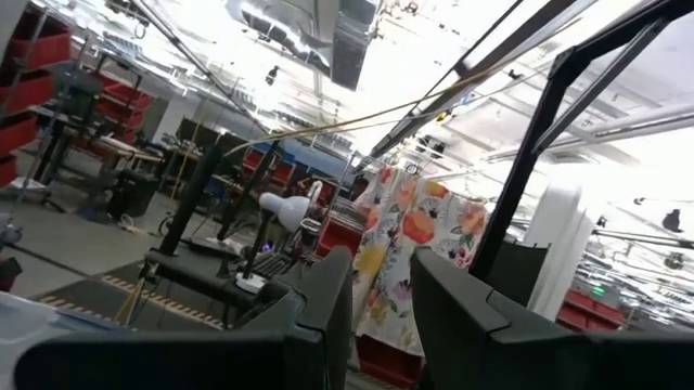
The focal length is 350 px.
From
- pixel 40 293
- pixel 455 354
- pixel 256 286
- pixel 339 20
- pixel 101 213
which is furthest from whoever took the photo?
pixel 101 213

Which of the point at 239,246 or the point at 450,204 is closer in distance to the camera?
the point at 239,246

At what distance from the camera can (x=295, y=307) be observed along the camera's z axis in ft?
0.21

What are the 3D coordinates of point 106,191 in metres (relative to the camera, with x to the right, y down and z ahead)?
(-3.200, -0.095, 4.580)

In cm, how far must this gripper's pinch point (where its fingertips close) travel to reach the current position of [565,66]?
87.8

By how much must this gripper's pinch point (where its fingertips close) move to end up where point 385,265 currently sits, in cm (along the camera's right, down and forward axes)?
(26.7, 51.1, 265.0)

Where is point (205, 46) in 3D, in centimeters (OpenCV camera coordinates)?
(-202.6, -213.7, 488.9)

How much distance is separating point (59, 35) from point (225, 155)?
7.415 feet

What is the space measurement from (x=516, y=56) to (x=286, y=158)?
3.55m

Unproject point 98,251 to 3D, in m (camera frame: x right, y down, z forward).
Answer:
(-2.404, 0.510, 3.319)

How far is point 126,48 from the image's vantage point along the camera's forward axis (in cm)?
465.9

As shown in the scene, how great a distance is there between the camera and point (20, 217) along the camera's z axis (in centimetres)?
326.5

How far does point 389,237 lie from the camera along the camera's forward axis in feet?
8.96

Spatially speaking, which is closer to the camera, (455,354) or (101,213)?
(455,354)

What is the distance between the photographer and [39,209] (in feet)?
12.02

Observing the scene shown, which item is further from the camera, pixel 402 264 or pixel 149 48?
pixel 149 48

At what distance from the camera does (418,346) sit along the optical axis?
281.8 cm

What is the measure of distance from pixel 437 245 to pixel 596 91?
2144 mm

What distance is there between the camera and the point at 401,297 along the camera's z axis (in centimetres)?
280.0

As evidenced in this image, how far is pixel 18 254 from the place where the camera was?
2725 mm

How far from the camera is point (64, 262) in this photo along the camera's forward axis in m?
2.86

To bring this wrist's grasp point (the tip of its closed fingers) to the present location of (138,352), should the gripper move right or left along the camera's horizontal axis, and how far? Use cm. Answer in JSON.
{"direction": "left", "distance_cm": 3.1}

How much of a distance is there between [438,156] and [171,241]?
174.91 inches

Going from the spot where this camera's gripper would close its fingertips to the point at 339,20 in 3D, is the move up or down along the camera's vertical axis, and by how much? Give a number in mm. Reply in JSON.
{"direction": "up", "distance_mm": 1588}

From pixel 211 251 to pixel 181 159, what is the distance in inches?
167.15

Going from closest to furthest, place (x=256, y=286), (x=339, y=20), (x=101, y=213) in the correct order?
(x=256, y=286), (x=339, y=20), (x=101, y=213)

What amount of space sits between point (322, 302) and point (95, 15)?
19.714 ft
